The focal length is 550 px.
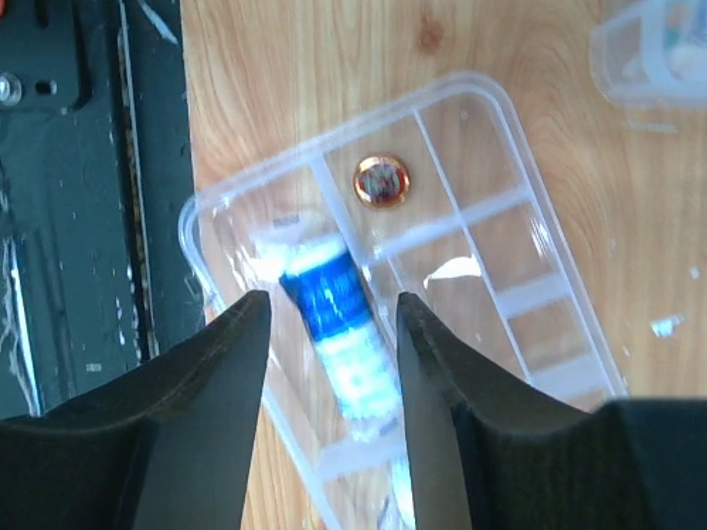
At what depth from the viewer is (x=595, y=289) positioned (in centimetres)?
25.9

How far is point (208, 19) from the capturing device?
249mm

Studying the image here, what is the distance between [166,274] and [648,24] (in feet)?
0.829

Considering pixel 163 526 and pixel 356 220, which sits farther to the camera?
pixel 356 220

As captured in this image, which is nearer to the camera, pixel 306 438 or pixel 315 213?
pixel 315 213

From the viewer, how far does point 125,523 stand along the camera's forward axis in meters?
0.064

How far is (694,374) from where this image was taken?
0.264m

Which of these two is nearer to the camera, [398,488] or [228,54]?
[228,54]

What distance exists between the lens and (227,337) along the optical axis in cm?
11.0

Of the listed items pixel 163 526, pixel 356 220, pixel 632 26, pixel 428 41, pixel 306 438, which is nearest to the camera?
pixel 163 526

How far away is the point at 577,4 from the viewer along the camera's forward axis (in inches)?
8.98

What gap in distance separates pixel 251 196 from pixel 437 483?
0.676 feet

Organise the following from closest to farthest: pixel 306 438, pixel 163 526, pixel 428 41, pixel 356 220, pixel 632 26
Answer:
pixel 163 526 → pixel 632 26 → pixel 428 41 → pixel 356 220 → pixel 306 438

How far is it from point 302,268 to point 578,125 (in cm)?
13.9

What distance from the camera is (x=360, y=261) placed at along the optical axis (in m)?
0.268

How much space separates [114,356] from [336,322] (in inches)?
5.35

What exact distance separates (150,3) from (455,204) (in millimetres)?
182

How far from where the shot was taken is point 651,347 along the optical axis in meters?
0.263

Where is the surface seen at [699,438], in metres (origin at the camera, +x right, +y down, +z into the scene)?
(0.021, 0.010, 0.033)

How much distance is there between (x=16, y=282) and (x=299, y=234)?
157 mm

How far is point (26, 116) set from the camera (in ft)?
0.882

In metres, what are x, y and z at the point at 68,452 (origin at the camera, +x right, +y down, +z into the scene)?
(-0.024, 0.016, 0.048)

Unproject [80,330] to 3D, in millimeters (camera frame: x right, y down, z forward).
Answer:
(-148, 35, 299)
